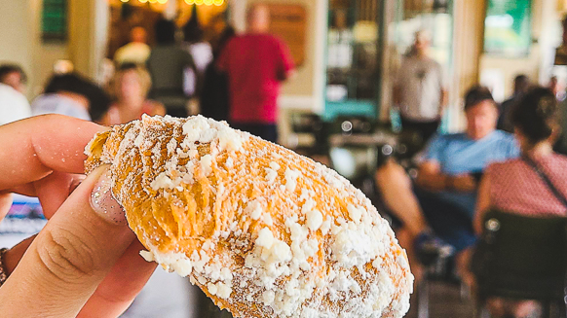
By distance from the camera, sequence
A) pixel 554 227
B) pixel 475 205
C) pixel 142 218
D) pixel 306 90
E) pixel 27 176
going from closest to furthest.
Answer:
pixel 142 218 → pixel 27 176 → pixel 554 227 → pixel 475 205 → pixel 306 90

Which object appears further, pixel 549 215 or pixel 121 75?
pixel 121 75

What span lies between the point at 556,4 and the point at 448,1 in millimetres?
1696

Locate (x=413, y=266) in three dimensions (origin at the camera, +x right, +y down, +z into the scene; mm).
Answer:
(765, 635, 4256)

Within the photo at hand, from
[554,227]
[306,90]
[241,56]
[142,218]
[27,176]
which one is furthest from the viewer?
[306,90]

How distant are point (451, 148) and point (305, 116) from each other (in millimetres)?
4855

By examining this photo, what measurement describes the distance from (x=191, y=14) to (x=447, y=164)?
20.2 ft

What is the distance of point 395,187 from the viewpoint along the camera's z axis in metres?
4.47

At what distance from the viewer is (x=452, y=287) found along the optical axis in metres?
5.67

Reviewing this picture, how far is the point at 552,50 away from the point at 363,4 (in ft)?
10.0

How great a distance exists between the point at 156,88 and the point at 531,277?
4429 millimetres

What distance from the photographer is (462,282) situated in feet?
17.6

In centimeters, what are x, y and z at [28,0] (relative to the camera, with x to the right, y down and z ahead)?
(-267, -166, 718)

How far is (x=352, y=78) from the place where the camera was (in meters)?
10.7

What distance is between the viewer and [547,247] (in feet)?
11.7

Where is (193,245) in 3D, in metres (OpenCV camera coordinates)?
(-0.07, 0.06, 0.53)

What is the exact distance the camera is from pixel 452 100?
1105 centimetres

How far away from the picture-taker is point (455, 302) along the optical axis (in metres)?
5.25

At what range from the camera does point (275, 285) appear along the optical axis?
56cm

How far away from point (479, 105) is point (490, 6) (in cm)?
657

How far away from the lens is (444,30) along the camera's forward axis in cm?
1082

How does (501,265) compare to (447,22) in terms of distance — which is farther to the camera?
(447,22)

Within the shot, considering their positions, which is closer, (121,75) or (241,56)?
(121,75)
